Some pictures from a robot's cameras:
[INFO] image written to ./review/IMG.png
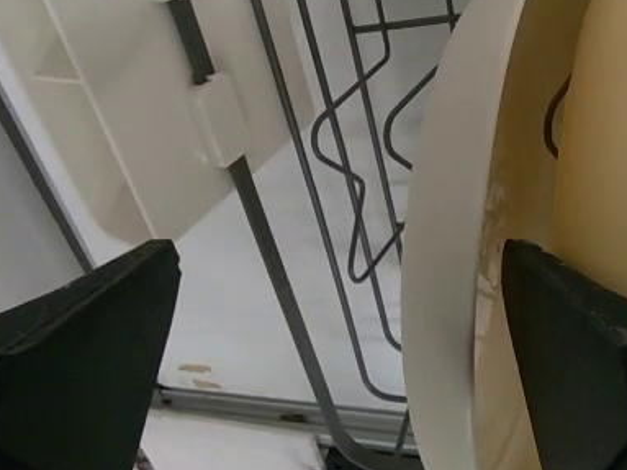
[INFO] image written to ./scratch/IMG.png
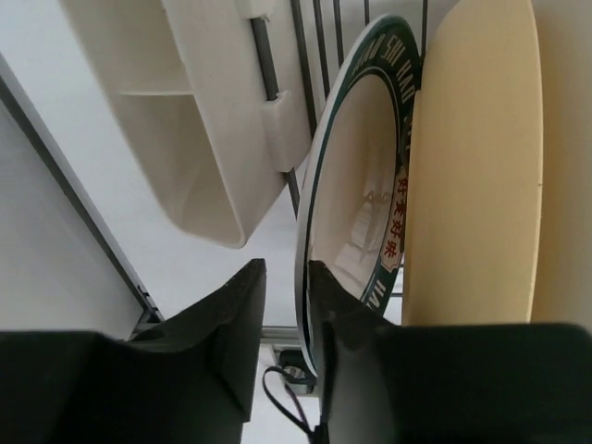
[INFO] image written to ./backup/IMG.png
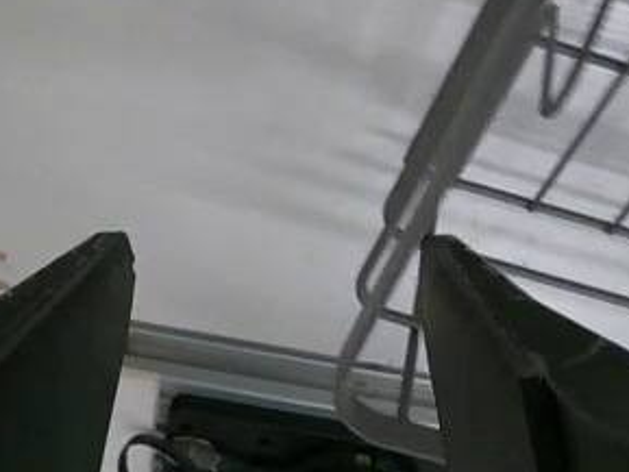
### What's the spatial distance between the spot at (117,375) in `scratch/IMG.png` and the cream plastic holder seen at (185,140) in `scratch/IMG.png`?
roughly 13.7 cm

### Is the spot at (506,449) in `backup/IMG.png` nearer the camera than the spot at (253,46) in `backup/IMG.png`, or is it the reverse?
the spot at (506,449) in `backup/IMG.png`

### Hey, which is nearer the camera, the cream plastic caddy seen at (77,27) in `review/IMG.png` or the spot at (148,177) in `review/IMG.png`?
the cream plastic caddy seen at (77,27) in `review/IMG.png`

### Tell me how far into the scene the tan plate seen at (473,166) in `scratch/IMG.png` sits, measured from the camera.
roughly 9.4 cm

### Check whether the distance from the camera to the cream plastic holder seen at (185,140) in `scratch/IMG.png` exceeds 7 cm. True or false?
true

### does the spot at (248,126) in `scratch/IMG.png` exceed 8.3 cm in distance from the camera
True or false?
true

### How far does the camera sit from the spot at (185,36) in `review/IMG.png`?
roughly 20.7 cm

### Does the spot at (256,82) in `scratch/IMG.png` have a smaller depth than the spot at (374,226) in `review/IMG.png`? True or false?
true

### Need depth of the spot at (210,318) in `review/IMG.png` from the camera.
roughly 48.6 cm

